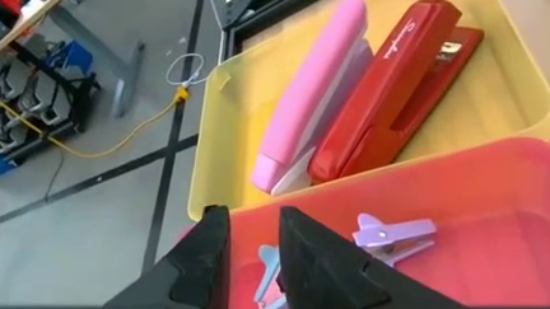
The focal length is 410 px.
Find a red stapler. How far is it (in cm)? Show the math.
Pixel: (428, 46)
Opposite edges: (362, 78), (422, 121)
Size in the image = √((422 - 362)² + (121 - 78)²) = 74 px
True size ≈ 5.8 cm
Depth = focal length · true size / size in the image = 410 · 5.8 / 74 = 32.1 cm
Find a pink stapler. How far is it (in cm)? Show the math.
Pixel: (338, 59)
Opposite edges: (270, 192), (364, 1)
Size in the image = √((364 - 270)² + (192 - 1)²) = 213 px
True size ≈ 17.0 cm
Depth = focal length · true size / size in the image = 410 · 17.0 / 213 = 32.7 cm
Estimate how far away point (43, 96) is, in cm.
273.6
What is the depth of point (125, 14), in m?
3.657
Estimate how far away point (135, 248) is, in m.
1.857
